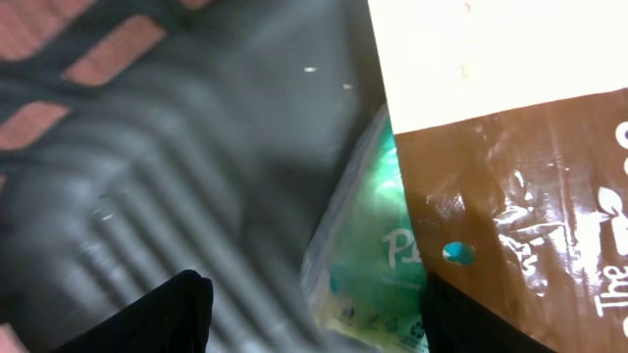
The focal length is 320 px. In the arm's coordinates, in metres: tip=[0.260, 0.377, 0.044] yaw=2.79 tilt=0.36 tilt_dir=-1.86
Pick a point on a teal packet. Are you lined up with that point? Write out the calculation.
Teal packet: at (363, 271)
Where the gripper would land: (314, 263)
Offset right in the picture ~ 0.015 m
Offset up in the picture ~ 0.006 m, after correcting for the viewing angle (in raw pixels, the point is below the landing spot)
Picture right, in the arm's axes = (cos(yaw), sin(yaw)) = (cos(2.79), sin(2.79)) = (-0.939, 0.344)
Picture up, in the arm's axes = (-sin(yaw), cos(yaw)) = (-0.344, -0.939)
Move = offset right * picture right + offset up * picture up = 0.015 * (-0.939, 0.344) + 0.006 * (-0.344, -0.939) = (-0.016, 0.000) m
Target = tip + move = (0.260, 0.377) + (-0.016, 0.000) = (0.244, 0.377) m
Distance to move = sqrt((-0.016)**2 + 0.000**2) = 0.016 m
Lined up (within 0.02 m)? 0.016 < 0.02, so yes
